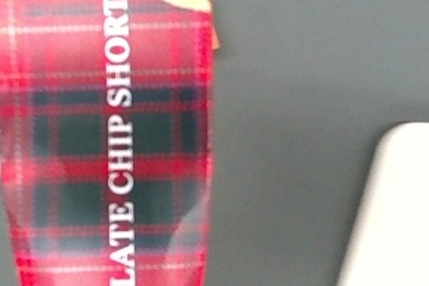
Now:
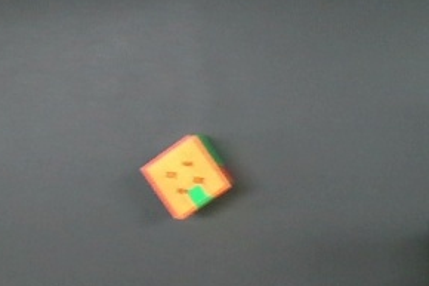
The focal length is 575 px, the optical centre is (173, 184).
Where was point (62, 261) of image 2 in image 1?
hidden
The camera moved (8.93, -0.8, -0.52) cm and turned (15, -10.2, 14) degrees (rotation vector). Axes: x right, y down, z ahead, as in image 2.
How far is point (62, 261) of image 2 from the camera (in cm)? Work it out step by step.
In image 1: hidden, so can't triangulate
Depth ≈ 59.8 cm
